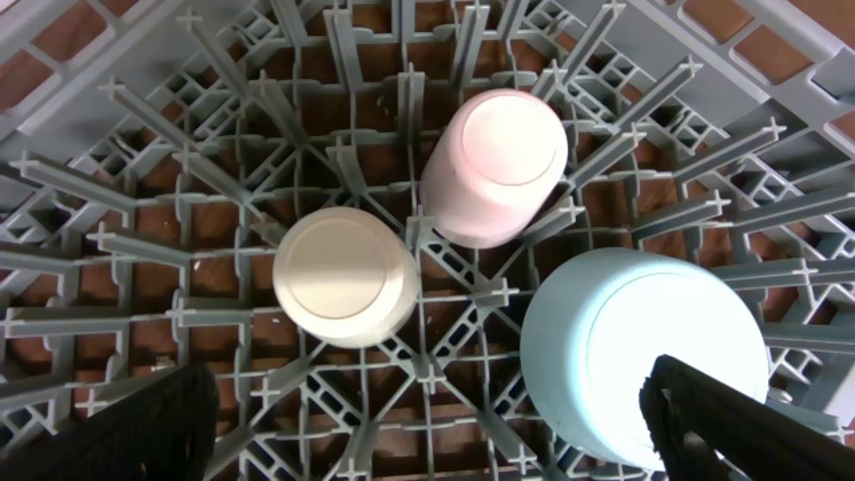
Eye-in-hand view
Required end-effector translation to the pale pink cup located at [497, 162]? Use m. 0.034 meters to the right / 0.020 meters up / 0.126 meters forward
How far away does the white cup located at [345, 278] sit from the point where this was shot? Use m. 0.188 meters
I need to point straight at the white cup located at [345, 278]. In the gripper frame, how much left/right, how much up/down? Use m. 0.034 meters to the left / 0.023 meters down
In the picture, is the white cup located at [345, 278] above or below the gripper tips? above
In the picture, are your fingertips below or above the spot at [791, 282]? below
